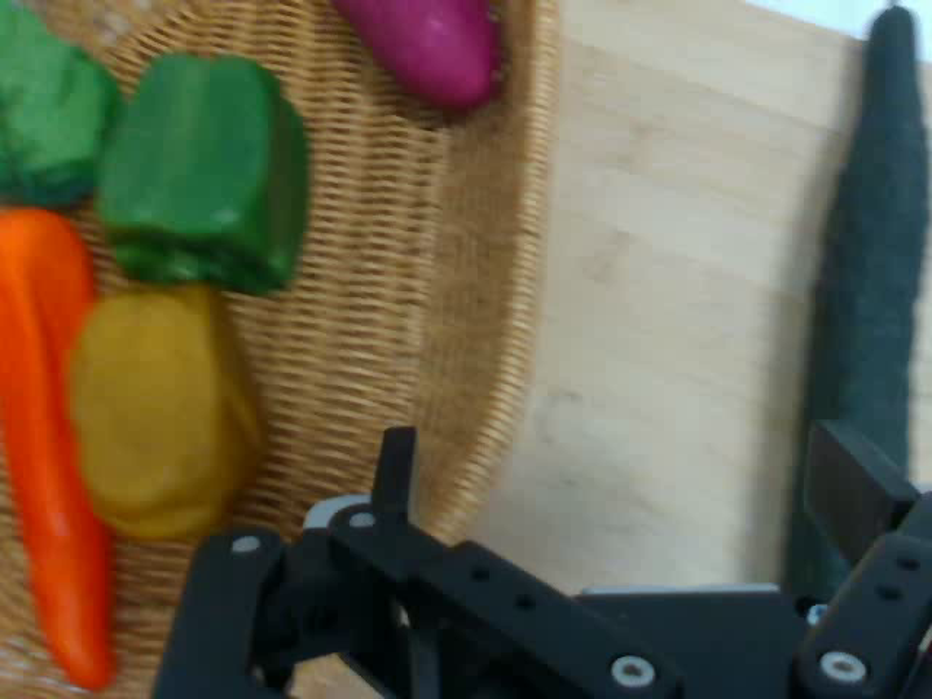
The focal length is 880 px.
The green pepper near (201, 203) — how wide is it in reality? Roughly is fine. 7cm
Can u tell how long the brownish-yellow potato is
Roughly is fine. 8cm
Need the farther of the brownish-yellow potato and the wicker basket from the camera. the wicker basket
